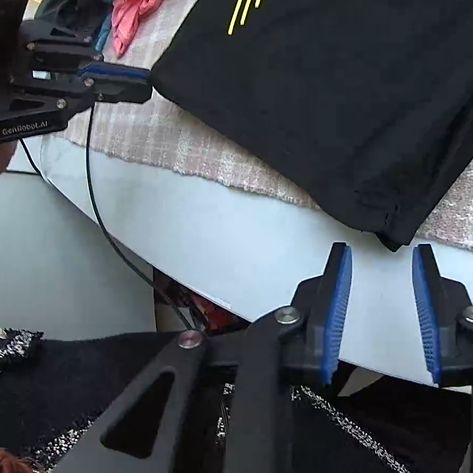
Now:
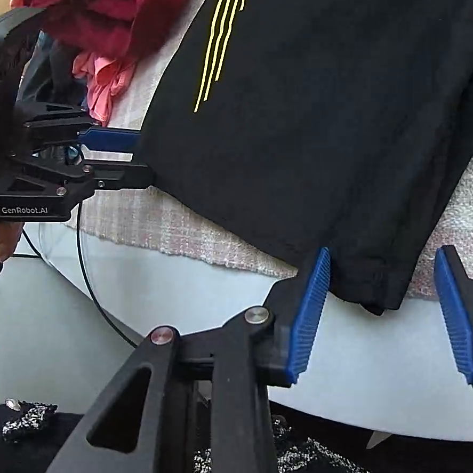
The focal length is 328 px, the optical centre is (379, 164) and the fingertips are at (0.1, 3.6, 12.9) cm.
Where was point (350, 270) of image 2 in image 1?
[366, 203]
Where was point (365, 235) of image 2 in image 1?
[384, 175]
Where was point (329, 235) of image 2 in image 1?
[350, 169]
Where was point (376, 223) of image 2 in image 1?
[396, 166]
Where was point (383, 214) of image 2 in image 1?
[404, 159]
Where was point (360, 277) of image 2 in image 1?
[375, 210]
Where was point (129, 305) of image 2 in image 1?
[132, 225]
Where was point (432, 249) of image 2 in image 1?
[454, 197]
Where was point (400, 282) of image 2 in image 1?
[413, 223]
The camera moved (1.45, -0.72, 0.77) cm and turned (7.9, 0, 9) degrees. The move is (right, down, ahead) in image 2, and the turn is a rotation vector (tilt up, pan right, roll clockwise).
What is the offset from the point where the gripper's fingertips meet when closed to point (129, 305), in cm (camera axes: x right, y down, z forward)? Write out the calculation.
Match in image 1: (132, 225)
Lens distortion: too large to triangulate
Depth ~ 20.1 cm
Right of the camera ~ -21.7 cm
Down from the camera ~ 12.2 cm
From the fingertips = (right, down, depth) - fingertips = (-21.7, 12.2, 20.1) - (0.1, 3.6, 12.9) = (-21.8, 8.6, 7.2) cm
If I closed now, would that point be between the fingertips? no
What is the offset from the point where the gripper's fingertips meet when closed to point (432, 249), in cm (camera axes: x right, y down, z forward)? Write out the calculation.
Match in image 1: (454, 197)
Lens distortion: small
With the camera's turn undone = (454, 197) rotated by (-7.9, 0, -9) degrees = (464, 231)
Shift in x = 464 - 432 = 32 px
Pixels from centre = 464 - 379 = 85 px
Depth = (focal length * move right - pixels from centre * move ahead) / shift = (328 * 1.45 - 85 * 0.77) / 32 = (475.6 - 65.45) / 32 = 410.15 / 32 = 12.8 cm
Right of the camera = (x - centre x) * depth / focal length = (432 - 379) * 12.8 / 328 = 2.1 cm
Down from the camera = (y - centre y) * depth / focal length = (249 - 164) * 12.8 / 328 = 3.3 cm
From the fingertips = (right, down, depth) - fingertips = (2.1, 3.3, 12.8) - (0.1, 3.6, 12.9) = (2.0, -0.3, -0.1) cm
If I closed now, would that point be between the fingertips? maybe
